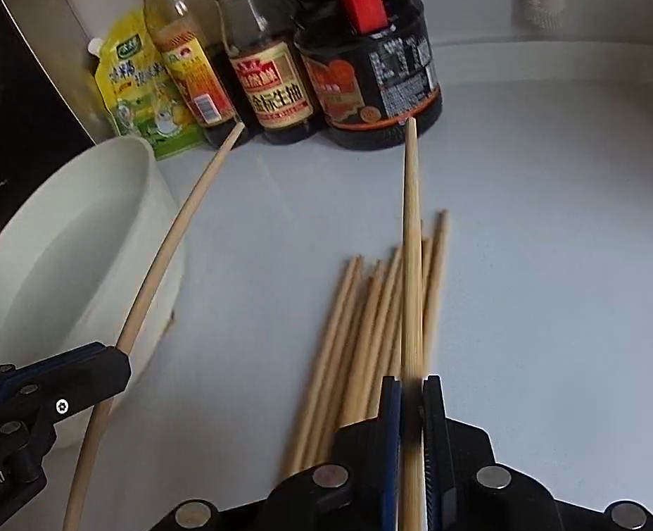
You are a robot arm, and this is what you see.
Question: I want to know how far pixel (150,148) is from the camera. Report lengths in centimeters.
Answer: From the viewpoint of this photo, pixel (150,148) is 31.3 cm away.

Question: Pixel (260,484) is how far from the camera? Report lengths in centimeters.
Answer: Relative to the camera, pixel (260,484) sits at a depth of 21.1 cm.

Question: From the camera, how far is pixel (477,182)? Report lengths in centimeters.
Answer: From where the picture was taken, pixel (477,182) is about 28.6 cm away.

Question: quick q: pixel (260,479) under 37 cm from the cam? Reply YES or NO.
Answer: YES

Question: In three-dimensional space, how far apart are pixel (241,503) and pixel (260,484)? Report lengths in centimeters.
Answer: The distance separating pixel (241,503) and pixel (260,484) is roughly 1.6 cm.

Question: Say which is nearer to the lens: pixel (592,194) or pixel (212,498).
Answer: Looking at pixel (592,194) and pixel (212,498), what sits nearer the lens is pixel (212,498).

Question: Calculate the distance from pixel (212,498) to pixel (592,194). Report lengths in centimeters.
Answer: Pixel (212,498) and pixel (592,194) sit about 30.4 cm from each other.

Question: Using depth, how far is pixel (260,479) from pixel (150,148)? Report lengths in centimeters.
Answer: The 3D distance between pixel (260,479) and pixel (150,148) comes to 24.9 cm.

